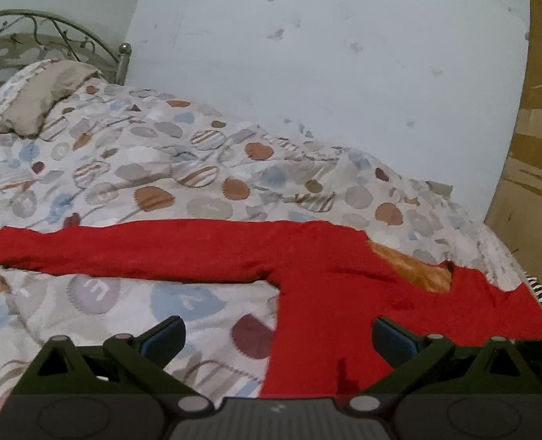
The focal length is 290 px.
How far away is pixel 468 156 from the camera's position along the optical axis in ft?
4.20

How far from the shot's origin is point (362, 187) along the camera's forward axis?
593 millimetres

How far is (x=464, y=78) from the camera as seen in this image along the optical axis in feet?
3.82

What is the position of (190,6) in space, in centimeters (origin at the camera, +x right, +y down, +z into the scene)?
(-47.5, -127.7, 133.9)

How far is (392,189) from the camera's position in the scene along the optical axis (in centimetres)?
62.8

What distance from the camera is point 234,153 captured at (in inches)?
23.14

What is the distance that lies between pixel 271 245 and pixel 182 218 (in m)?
0.14

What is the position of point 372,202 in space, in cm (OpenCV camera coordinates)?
(20.4, -3.7, 56.3)

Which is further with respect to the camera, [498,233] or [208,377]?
[498,233]

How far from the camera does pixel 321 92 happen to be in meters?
1.38

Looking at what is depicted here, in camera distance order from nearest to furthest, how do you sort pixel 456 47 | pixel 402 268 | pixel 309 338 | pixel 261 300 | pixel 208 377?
pixel 208 377, pixel 309 338, pixel 261 300, pixel 402 268, pixel 456 47

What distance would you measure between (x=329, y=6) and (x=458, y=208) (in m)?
1.23

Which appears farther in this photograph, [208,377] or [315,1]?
[315,1]

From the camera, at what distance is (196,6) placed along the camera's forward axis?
1335 millimetres

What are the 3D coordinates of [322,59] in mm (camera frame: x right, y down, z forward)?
(252, -829, 1322)

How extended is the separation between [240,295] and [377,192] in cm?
42.7

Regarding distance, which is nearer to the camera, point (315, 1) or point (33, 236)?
point (33, 236)

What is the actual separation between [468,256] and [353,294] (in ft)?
1.27

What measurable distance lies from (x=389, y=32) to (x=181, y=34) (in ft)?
3.75

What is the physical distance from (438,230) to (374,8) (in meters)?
1.30

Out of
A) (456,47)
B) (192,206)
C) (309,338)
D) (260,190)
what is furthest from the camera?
(456,47)

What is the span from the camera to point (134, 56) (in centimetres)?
149.3

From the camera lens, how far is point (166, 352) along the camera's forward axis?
0.11 meters
